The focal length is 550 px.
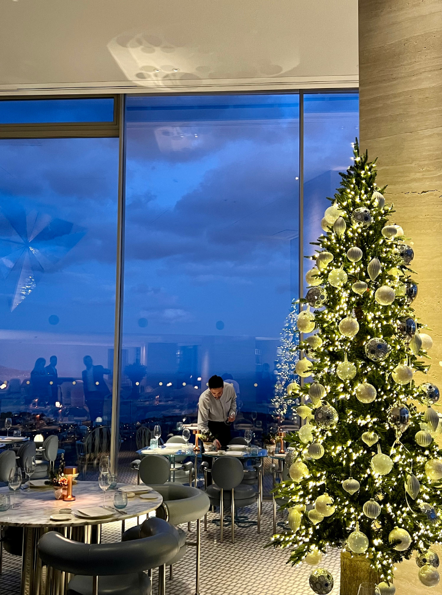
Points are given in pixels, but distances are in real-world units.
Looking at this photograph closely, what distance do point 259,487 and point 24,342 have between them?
3.46m

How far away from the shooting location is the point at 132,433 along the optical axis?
271 inches

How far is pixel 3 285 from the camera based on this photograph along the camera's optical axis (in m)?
7.22

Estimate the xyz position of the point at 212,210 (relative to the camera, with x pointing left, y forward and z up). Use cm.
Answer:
(11, 712, 112)

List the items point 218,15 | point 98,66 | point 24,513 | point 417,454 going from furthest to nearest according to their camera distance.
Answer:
1. point 98,66
2. point 218,15
3. point 24,513
4. point 417,454

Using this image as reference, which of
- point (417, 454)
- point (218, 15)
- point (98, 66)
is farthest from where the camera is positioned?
point (98, 66)

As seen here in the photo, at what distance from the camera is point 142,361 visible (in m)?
6.95

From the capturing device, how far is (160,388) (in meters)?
6.89

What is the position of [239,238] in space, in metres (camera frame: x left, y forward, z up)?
(-0.24, 7.08, 0.76)

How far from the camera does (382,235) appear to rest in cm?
257

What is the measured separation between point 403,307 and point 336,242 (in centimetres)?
43

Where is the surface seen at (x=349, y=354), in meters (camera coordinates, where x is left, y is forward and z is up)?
(-0.58, 2.52, -0.26)

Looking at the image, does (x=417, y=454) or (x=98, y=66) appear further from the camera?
(x=98, y=66)

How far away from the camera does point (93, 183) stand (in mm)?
7195

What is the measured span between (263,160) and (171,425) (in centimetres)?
355

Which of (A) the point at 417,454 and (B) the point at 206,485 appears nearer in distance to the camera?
(A) the point at 417,454

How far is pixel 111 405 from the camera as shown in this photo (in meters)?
6.93

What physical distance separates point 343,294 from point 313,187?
4648mm

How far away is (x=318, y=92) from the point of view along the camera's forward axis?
696 centimetres

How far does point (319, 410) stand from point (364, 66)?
2.21m

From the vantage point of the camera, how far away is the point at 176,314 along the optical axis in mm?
7023

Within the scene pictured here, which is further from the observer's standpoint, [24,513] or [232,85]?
[232,85]

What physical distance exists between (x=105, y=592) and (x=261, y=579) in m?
1.94
